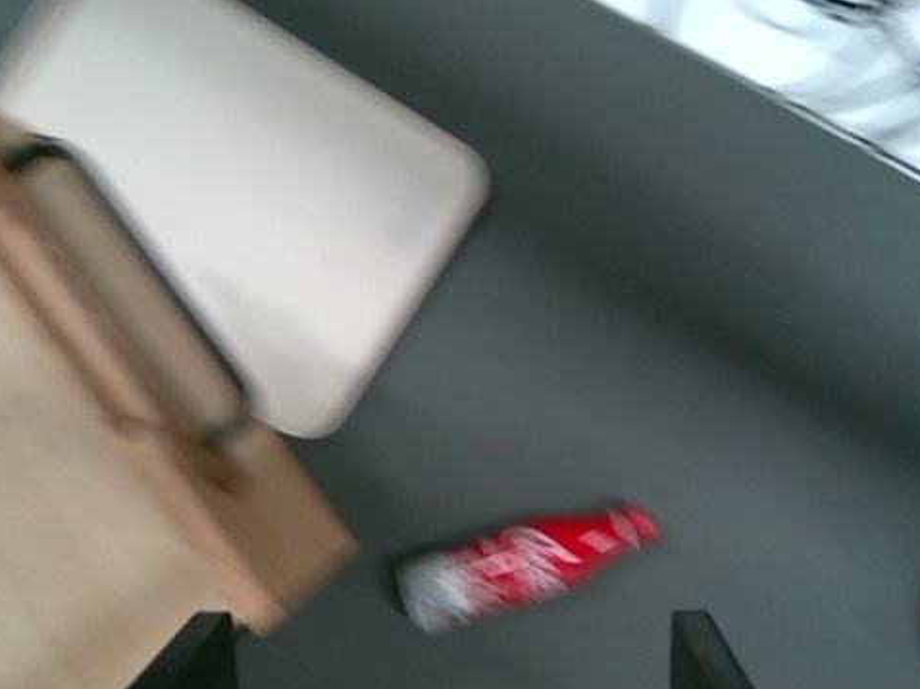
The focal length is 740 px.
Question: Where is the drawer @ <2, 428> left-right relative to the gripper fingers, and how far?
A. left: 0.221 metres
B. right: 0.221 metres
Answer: A

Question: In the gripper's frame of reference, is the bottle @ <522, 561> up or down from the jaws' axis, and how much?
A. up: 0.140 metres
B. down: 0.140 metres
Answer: B

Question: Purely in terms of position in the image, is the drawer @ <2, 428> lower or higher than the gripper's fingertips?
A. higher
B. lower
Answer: A

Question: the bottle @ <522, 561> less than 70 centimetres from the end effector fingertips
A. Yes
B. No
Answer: A

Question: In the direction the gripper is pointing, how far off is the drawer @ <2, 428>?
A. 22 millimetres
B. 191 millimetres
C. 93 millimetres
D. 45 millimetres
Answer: B

